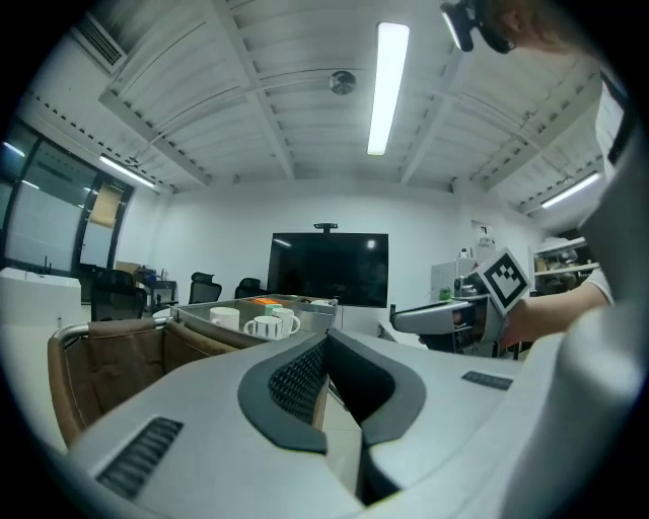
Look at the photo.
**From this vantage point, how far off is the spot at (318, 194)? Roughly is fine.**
Approximately 218cm.

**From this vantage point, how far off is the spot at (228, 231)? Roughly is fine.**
Approximately 222cm.

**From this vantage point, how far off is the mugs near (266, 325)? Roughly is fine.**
Approximately 34cm.

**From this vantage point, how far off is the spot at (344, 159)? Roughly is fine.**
Approximately 199cm.

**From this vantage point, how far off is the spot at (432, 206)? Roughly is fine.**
Approximately 201cm.

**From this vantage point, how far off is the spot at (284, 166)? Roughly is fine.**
Approximately 195cm.

